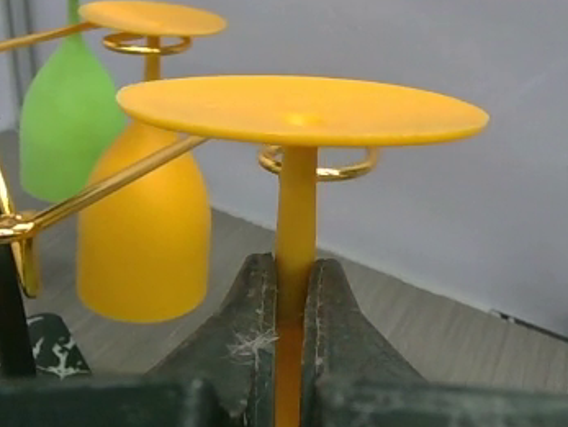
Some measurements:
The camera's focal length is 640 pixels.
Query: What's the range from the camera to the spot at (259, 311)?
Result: Depth: 10.8 cm.
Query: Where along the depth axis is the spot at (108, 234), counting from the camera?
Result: It's about 35.7 cm away.
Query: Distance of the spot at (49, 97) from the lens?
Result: Somewhere near 45.3 cm.
